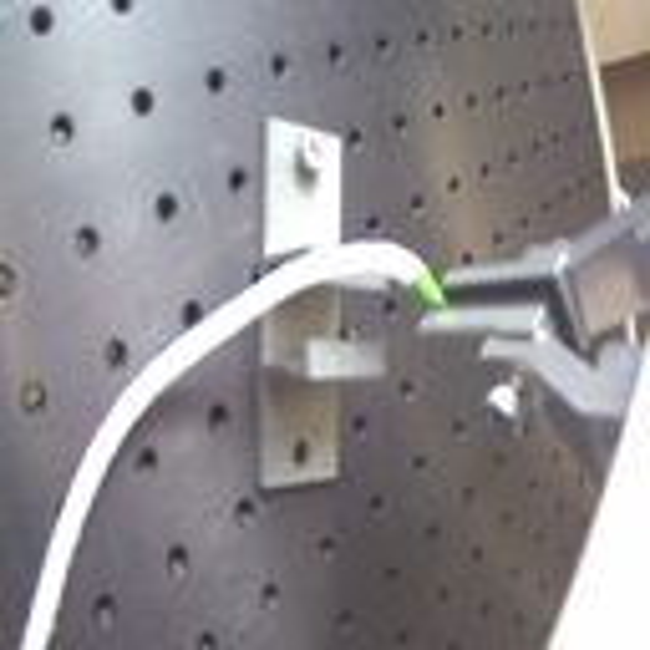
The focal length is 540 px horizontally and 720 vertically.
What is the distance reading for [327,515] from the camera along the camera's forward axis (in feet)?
0.584

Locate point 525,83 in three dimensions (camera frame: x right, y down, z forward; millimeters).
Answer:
(102, -96, 256)

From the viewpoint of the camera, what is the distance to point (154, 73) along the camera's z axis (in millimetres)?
142

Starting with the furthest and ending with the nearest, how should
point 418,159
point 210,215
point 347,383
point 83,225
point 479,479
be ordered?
1. point 479,479
2. point 418,159
3. point 347,383
4. point 210,215
5. point 83,225

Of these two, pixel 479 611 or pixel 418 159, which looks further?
pixel 479 611

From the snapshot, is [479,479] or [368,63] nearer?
[368,63]

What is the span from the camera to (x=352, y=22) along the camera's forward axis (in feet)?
0.608

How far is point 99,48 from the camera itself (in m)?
0.132

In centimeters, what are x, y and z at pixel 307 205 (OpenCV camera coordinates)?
(-0.7, -3.0, 16.9)

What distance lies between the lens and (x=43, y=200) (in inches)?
4.88

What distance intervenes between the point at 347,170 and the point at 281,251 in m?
0.045

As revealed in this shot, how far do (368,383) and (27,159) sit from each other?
12.3cm

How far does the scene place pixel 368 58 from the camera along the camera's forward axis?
19.0 cm

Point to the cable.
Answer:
(149, 383)

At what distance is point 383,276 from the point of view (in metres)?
0.156

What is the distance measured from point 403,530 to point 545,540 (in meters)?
0.114

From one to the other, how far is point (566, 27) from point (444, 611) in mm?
260

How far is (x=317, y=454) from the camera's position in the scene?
0.171 m
